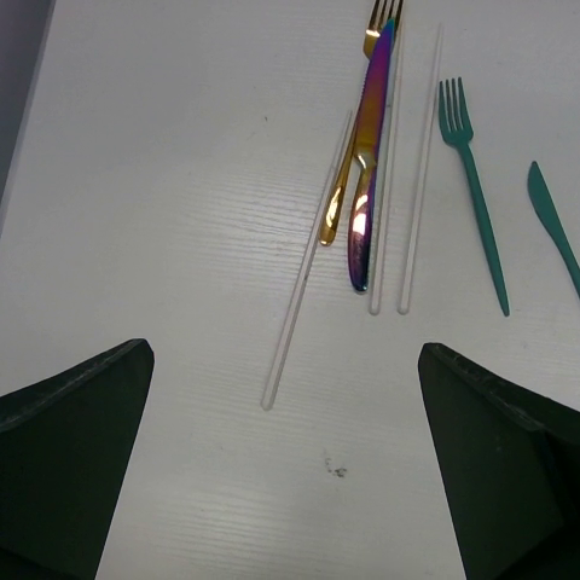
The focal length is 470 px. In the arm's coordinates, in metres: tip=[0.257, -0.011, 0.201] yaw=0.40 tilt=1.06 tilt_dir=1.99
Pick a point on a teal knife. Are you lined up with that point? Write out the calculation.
Teal knife: at (537, 186)
Going straight down, the gripper lands at: (304, 369)
Offset right in the picture ≈ 0.172 m
Offset up in the picture ≈ 0.132 m
Picture right, in the arm's axes = (cos(yaw), sin(yaw)) = (cos(0.40), sin(0.40)) = (0.921, 0.389)
Picture up, in the arm's axes = (-sin(yaw), cos(yaw)) = (-0.389, 0.921)
Move = offset right · picture right + offset up · picture up = 0.172 · (0.921, 0.389) + 0.132 · (-0.389, 0.921) = (0.107, 0.188) m
Target = tip + move = (0.257, -0.011) + (0.107, 0.188) = (0.364, 0.177) m
Distance to move = √(0.107² + 0.188²) = 0.216 m
Lined up (within 0.02 m)? 0.216 ≥ 0.02, so no
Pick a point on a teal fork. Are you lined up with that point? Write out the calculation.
Teal fork: at (456, 127)
Going straight down, the gripper lands at: (304, 369)
Offset right in the picture ≈ 0.115 m
Offset up in the picture ≈ 0.179 m
Picture right, in the arm's axes = (cos(yaw), sin(yaw)) = (cos(0.40), sin(0.40)) = (0.921, 0.389)
Picture up, in the arm's axes = (-sin(yaw), cos(yaw)) = (-0.389, 0.921)
Move = offset right · picture right + offset up · picture up = 0.115 · (0.921, 0.389) + 0.179 · (-0.389, 0.921) = (0.036, 0.210) m
Target = tip + move = (0.257, -0.011) + (0.036, 0.210) = (0.293, 0.199) m
Distance to move = √(0.036² + 0.210²) = 0.213 m
Lined up (within 0.02 m)? 0.213 ≥ 0.02, so no
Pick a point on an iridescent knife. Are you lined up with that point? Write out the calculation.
Iridescent knife: at (375, 90)
Going straight down, the gripper lands at: (304, 369)
Offset right in the picture ≈ 0.054 m
Offset up in the picture ≈ 0.208 m
Picture right, in the arm's axes = (cos(yaw), sin(yaw)) = (cos(0.40), sin(0.40)) = (0.921, 0.389)
Picture up, in the arm's axes = (-sin(yaw), cos(yaw)) = (-0.389, 0.921)
Move = offset right · picture right + offset up · picture up = 0.054 · (0.921, 0.389) + 0.208 · (-0.389, 0.921) = (-0.031, 0.213) m
Target = tip + move = (0.257, -0.011) + (-0.031, 0.213) = (0.226, 0.202) m
Distance to move = √((-0.031)² + 0.213²) = 0.215 m
Lined up (within 0.02 m)? 0.215 ≥ 0.02, so no
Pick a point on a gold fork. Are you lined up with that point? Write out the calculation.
Gold fork: at (332, 216)
Going straight down, the gripper lands at: (304, 369)
Offset right in the picture ≈ 0.022 m
Offset up in the picture ≈ 0.111 m
Picture right, in the arm's axes = (cos(yaw), sin(yaw)) = (cos(0.40), sin(0.40)) = (0.921, 0.389)
Picture up, in the arm's axes = (-sin(yaw), cos(yaw)) = (-0.389, 0.921)
Move = offset right · picture right + offset up · picture up = 0.022 · (0.921, 0.389) + 0.111 · (-0.389, 0.921) = (-0.023, 0.111) m
Target = tip + move = (0.257, -0.011) + (-0.023, 0.111) = (0.234, 0.100) m
Distance to move = √((-0.023)² + 0.111²) = 0.113 m
Lined up (within 0.02 m)? 0.113 ≥ 0.02, so no
